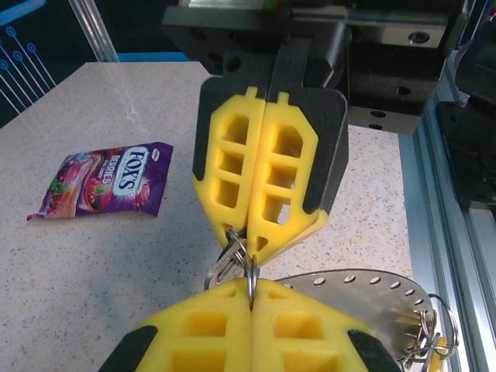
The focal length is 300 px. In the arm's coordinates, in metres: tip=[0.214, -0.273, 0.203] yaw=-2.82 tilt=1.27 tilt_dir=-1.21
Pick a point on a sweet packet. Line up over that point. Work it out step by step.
Sweet packet: pixel (108, 182)
Spot straight below the gripper: below the image
Error right in the image ≈ -0.203 m
Error up in the image ≈ 0.231 m
Image right, in the arm's axes = (cos(yaw), sin(yaw)) = (cos(-2.82), sin(-2.82)) = (-0.949, -0.316)
Image up, in the arm's axes = (-sin(yaw), cos(yaw)) = (0.316, -0.949)
Move = error right × image right + error up × image up = -0.203 × (-0.949, -0.316) + 0.231 × (0.316, -0.949) = (0.266, -0.155) m
Target = tip + move = (0.214, -0.273) + (0.266, -0.155) = (0.480, -0.428) m
Distance to move = √(0.266² + (-0.155)²) = 0.308 m
Lined up before moving (within 0.02 m)? 0.308 ≥ 0.02, so no
